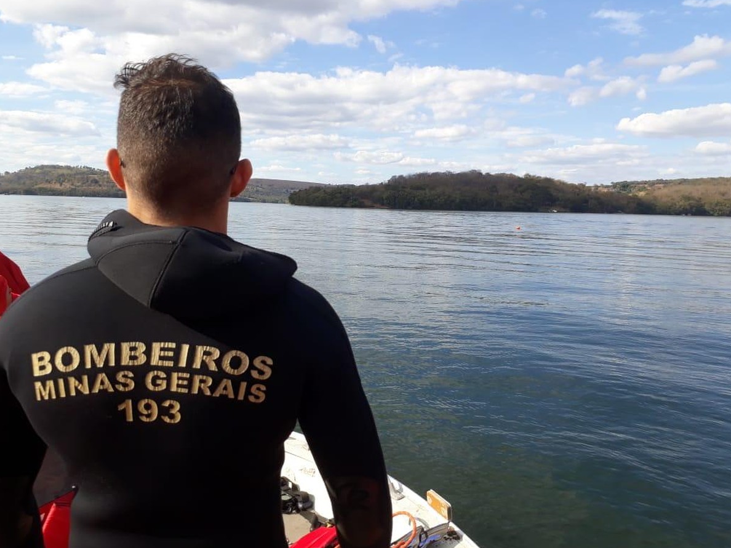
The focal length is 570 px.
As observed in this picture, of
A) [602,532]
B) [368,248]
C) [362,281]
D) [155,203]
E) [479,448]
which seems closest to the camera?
[155,203]

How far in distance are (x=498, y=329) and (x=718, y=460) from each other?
945 centimetres

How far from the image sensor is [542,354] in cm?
1670

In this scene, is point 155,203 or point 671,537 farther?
point 671,537

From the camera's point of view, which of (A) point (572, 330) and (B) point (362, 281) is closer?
(A) point (572, 330)

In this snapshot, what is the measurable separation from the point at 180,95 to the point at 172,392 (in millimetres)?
844

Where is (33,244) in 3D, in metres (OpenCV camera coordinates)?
(-24.04, -2.14, 41.30)

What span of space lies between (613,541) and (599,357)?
9.22m

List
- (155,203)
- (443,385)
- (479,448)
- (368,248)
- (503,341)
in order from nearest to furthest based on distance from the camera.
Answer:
(155,203) < (479,448) < (443,385) < (503,341) < (368,248)

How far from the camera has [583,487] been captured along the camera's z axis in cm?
935

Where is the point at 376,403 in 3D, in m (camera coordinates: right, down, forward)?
(0.24, 2.85, 12.58)

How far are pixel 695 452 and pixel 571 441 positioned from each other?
231 centimetres

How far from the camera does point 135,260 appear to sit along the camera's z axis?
1494mm

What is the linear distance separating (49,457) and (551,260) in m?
41.6

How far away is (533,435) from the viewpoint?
11.2 meters

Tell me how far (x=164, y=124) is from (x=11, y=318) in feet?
2.22

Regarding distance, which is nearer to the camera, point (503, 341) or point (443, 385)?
point (443, 385)

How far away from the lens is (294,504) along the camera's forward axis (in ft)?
18.9

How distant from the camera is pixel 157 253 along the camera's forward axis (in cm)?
148

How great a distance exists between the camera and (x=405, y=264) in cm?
3715

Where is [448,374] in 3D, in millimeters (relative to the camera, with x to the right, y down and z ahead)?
(2158, 2614, 14843)

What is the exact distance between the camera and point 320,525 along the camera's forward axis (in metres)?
5.57

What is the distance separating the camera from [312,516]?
5.65 metres
